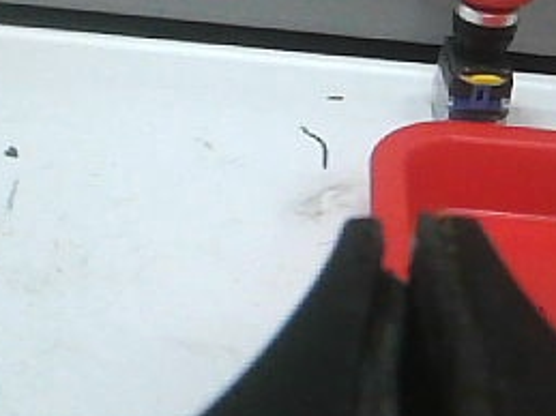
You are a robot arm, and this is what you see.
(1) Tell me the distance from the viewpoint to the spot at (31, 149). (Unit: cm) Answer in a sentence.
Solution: The depth of the spot at (31, 149) is 45.3 centimetres.
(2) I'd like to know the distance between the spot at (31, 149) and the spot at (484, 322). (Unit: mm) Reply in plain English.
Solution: Straight-line distance, the spot at (31, 149) to the spot at (484, 322): 380 millimetres.
